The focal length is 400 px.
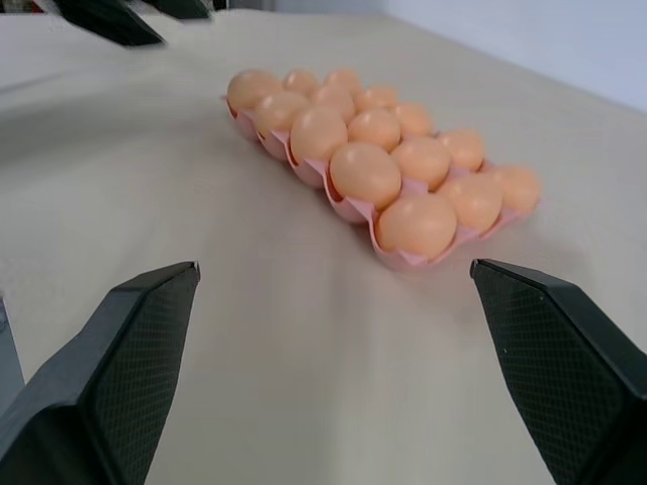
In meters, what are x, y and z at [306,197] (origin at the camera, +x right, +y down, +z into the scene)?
(-0.009, -0.034, 0.303)

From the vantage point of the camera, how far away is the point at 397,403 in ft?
0.583

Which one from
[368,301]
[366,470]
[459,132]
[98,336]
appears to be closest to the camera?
[98,336]

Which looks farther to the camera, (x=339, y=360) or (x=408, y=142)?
(x=408, y=142)

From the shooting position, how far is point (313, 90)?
0.351 metres

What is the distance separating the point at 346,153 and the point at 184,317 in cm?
18.9

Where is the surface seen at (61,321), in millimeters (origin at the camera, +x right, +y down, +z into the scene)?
(-126, 39, 194)

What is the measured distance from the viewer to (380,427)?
16.8 centimetres

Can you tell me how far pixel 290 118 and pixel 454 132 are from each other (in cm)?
13.2

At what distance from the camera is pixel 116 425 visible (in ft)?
0.198

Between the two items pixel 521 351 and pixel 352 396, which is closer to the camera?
pixel 521 351

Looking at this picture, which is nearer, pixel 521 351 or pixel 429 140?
pixel 521 351

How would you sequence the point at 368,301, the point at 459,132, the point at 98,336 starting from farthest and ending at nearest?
the point at 459,132
the point at 368,301
the point at 98,336

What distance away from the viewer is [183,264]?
9.9 centimetres

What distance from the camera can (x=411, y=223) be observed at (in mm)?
235

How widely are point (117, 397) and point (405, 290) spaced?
192 mm

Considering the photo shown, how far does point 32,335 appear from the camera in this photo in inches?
7.27

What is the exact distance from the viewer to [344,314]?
0.213 metres

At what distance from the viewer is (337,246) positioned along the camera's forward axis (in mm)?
259

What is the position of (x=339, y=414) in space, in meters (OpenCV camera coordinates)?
(0.009, 0.074, 0.171)

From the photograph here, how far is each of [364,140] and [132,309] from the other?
0.850 ft

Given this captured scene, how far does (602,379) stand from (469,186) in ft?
0.729

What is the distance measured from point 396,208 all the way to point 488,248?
0.085 meters
